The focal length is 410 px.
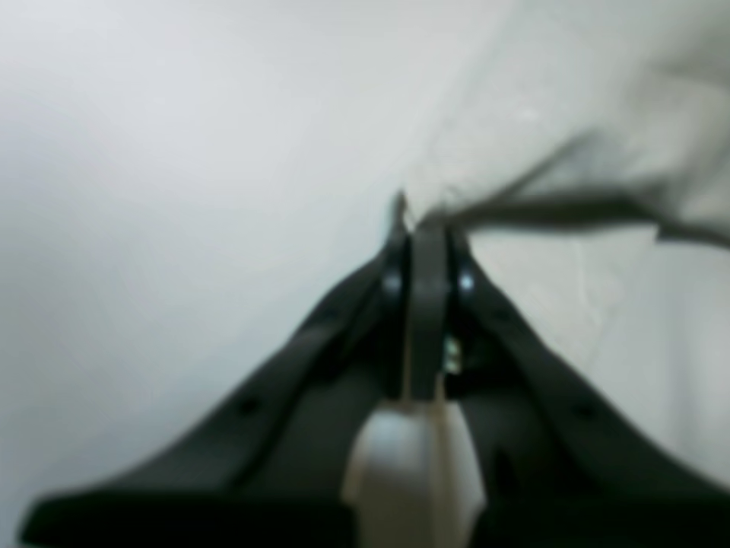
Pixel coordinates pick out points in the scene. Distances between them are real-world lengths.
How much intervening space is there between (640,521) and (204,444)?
0.053 m

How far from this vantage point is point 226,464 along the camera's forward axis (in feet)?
0.180

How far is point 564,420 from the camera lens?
0.057 metres

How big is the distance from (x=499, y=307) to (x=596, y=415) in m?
0.032

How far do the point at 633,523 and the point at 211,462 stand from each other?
0.050 m

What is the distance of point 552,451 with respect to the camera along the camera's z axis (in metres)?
0.057

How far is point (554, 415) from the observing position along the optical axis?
58 millimetres

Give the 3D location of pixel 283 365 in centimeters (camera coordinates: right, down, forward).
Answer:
(-1.4, 1.6, 7.4)

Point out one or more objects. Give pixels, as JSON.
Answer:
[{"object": "t-shirt", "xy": [720, 144]}]

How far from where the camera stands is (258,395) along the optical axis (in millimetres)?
67

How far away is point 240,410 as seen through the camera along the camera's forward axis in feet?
0.211

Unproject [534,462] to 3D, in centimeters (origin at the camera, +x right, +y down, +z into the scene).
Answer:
(2.7, 3.0, 6.3)

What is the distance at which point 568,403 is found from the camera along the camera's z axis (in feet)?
0.199

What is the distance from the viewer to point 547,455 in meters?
0.058
